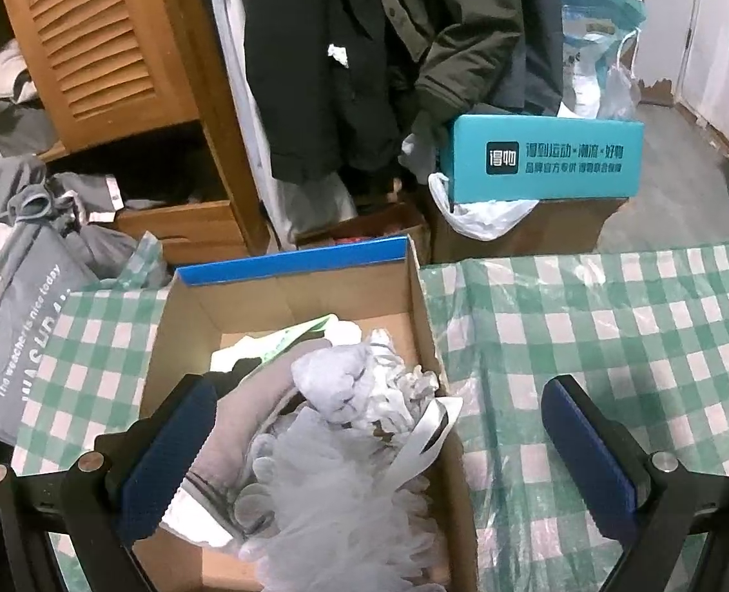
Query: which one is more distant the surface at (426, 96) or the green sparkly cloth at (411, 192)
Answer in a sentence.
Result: I'd need a view that shows the green sparkly cloth, and this one doesn't.
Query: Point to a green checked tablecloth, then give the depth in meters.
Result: (637, 344), 0.36 m
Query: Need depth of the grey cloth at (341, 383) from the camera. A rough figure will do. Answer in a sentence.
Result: The grey cloth at (341, 383) lies at roughly 0.28 m from the camera.
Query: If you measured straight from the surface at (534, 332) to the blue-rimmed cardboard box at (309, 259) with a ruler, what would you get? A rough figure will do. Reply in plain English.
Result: Straight-line distance, the surface at (534, 332) to the blue-rimmed cardboard box at (309, 259): 0.24 m.
